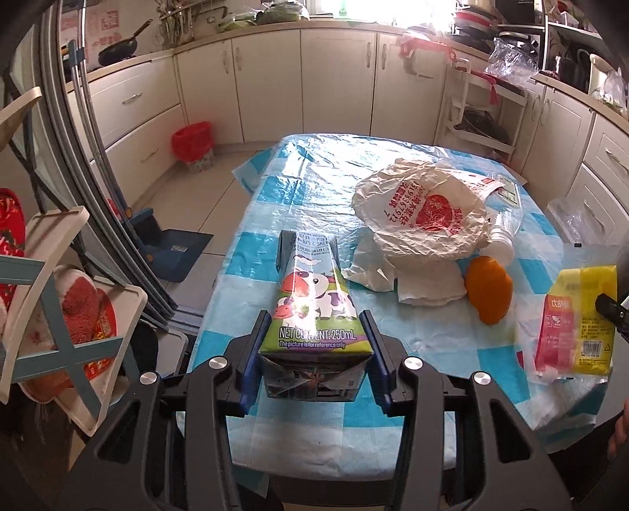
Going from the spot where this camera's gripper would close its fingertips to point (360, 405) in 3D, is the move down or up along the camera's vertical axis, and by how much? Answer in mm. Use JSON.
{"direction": "down", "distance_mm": 63}

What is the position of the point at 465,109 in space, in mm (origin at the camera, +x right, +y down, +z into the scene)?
(751, -719, 856)

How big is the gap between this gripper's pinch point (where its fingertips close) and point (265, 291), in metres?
0.076

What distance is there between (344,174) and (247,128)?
1.146m

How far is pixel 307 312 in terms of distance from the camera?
0.091 m

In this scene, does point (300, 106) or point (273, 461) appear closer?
point (273, 461)

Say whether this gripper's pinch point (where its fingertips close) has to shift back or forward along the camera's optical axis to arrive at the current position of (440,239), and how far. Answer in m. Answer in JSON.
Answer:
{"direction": "forward", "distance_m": 0.060}

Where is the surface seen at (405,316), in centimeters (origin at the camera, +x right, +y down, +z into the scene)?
(7.4, 4.8, 18.0)

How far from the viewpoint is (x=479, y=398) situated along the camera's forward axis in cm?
5.2

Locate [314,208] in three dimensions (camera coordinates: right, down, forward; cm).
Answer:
(0.2, -5.4, 27.3)

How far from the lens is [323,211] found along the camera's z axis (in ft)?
0.885

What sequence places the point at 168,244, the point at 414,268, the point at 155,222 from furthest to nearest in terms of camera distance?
1. the point at 168,244
2. the point at 155,222
3. the point at 414,268

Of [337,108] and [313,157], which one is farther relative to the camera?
[337,108]

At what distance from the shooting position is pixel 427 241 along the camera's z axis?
193 mm

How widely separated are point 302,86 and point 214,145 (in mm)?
642

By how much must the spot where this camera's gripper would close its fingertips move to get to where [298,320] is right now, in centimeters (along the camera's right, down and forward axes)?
(-0.5, -1.1, -4.4)

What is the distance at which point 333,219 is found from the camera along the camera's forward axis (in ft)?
0.851

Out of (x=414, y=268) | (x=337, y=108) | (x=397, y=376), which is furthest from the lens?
(x=337, y=108)

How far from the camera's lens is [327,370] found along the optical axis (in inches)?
3.08

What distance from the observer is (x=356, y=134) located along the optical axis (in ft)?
3.826

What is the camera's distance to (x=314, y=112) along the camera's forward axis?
1105 millimetres

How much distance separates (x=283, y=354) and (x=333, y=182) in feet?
0.889

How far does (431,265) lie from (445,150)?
340mm

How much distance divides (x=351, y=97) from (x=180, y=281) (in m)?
1.120

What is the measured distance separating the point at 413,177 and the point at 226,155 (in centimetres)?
136.9

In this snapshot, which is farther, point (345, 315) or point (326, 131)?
point (326, 131)

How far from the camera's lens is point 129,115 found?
28.66 inches
